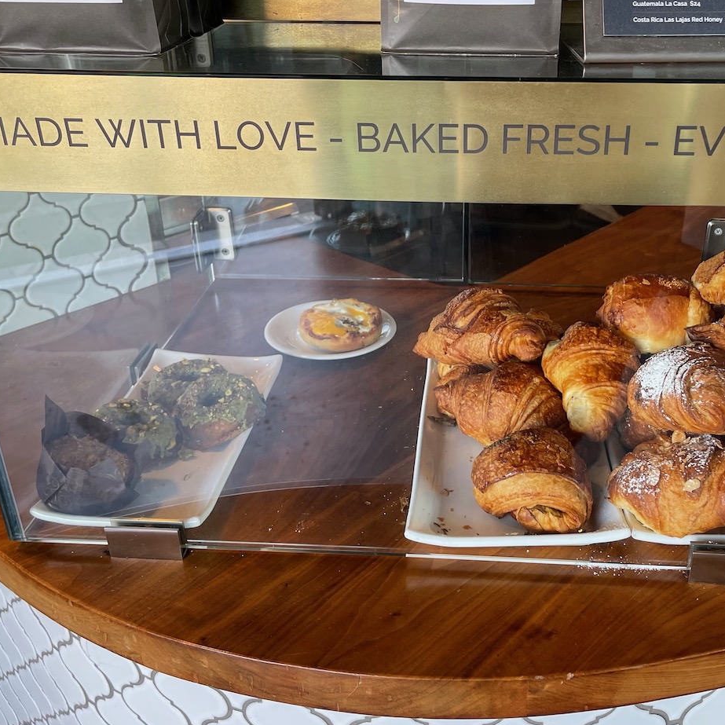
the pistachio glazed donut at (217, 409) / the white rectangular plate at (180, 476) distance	7.4 cm
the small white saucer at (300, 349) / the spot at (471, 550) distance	28.3 cm
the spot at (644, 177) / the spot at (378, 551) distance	40.4 cm
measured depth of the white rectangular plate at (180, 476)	108.2 cm
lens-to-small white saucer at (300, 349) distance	116.6 cm
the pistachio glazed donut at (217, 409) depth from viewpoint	111.3 cm
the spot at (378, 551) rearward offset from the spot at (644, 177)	15.1 cm
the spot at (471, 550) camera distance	102.5 cm
